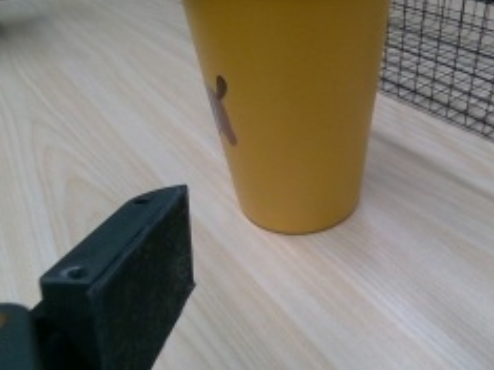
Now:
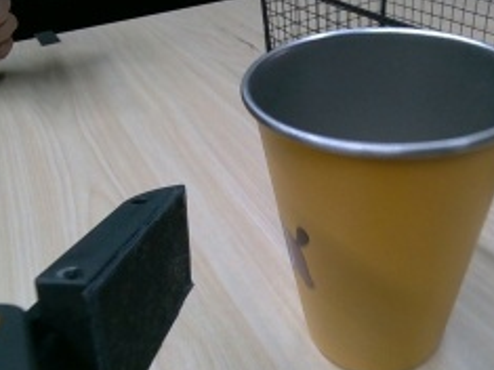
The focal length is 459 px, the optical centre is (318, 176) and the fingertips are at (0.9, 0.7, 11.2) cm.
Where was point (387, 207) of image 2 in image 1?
[290, 34]
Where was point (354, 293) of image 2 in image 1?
[271, 137]
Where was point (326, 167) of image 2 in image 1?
out of view
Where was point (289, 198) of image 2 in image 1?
[207, 47]
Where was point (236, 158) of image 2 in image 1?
[175, 92]
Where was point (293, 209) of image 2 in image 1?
[211, 57]
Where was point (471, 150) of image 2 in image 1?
out of view
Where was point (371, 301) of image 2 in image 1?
[286, 144]
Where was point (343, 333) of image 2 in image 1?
[267, 187]
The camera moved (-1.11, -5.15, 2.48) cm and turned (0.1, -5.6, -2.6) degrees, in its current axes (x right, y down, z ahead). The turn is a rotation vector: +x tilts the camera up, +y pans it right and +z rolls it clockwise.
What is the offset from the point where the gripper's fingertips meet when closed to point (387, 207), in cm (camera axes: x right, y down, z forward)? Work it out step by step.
Match in image 1: (290, 34)
Lens distortion: small
Without the rotation = (290, 34) rotated by (-0.1, 5.6, 2.6) degrees = (341, 35)
Parallax in y = 35 - 207 = -172 px
Pixels from centre = 35 - 176 = -141 px
Depth = (focal length * move down - pixels from centre * move ahead) / parallax = (459 * (-5.15) - (-141) * 2.48) / (-172) = (-2363.85 - (-349.68)) / (-172) = -2014.17 / (-172) = 11.7 cm
Right of the camera = (x - centre x) * depth / focal length = (387 - 318) * 11.7 / 459 = 1.8 cm
Down from the camera = (y - centre y) * depth / focal length = (207 - 176) * 11.7 / 459 = 0.8 cm
Offset = (right, down, depth) - fingertips = (1.8, 0.8, 11.7) - (0.9, 0.7, 11.2) = (0.9, 0.1, 0.5) cm
Between the fingers? yes
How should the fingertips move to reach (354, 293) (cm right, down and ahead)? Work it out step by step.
Match in image 1: (271, 137)
Lens distortion: small
Without the rotation = (271, 137) rotated by (-0.1, 5.6, 2.6) degrees = (318, 137)
Parallax in y = 137 - 293 = -156 px
Pixels from centre = 137 - 176 = -39 px
Depth = (focal length * move down - pixels from centre * move ahead) / parallax = (459 * (-5.15) - (-39) * 2.48) / (-156) = (-2363.85 - (-96.72)) / (-156) = -2267.13 / (-156) = 14.5 cm
Right of the camera = (x - centre x) * depth / focal length = (354 - 318) * 14.5 / 459 = 1.1 cm
Down from the camera = (y - centre y) * depth / focal length = (293 - 176) * 14.5 / 459 = 3.7 cm
Offset = (right, down, depth) - fingertips = (1.1, 3.7, 14.5) - (0.9, 0.7, 11.2) = (0.2, 3.0, 3.3) cm
Between the fingers? no
